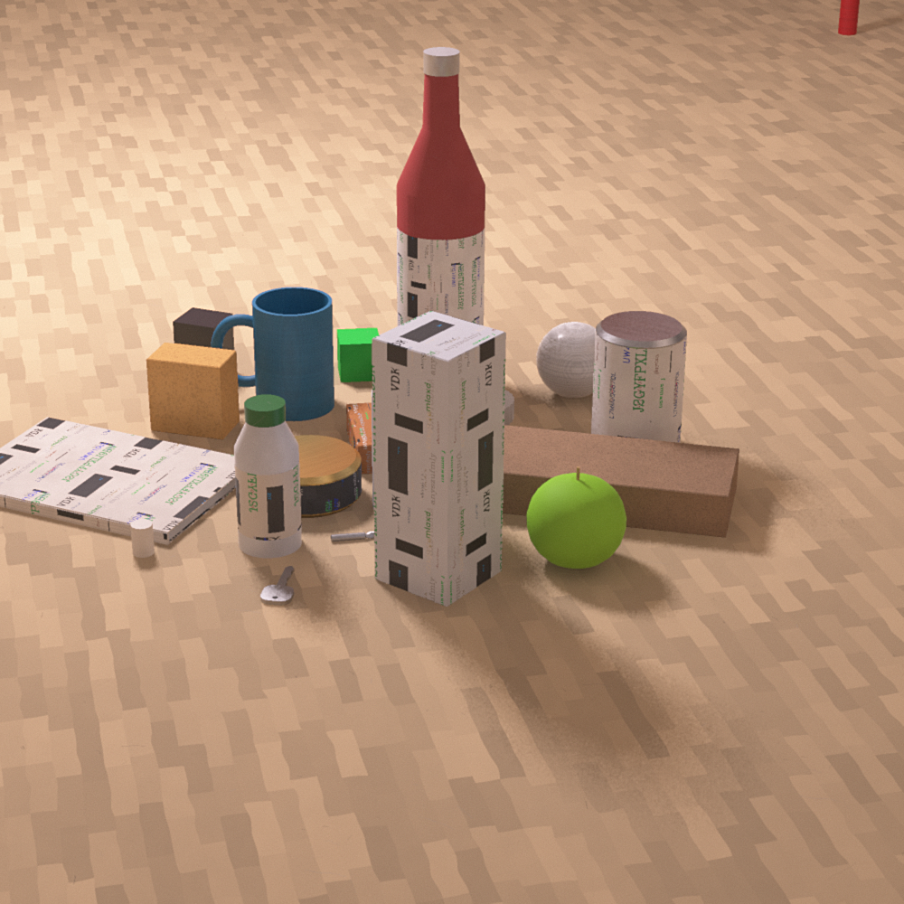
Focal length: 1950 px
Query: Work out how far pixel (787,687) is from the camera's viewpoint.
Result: ~130 cm
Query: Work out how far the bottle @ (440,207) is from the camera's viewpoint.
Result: ~163 cm
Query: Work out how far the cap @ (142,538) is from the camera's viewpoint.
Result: ~145 cm
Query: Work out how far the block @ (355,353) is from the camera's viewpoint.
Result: ~174 cm
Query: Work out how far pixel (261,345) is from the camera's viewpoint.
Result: ~165 cm
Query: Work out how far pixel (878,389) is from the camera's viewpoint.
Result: ~174 cm
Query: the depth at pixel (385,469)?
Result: ~138 cm
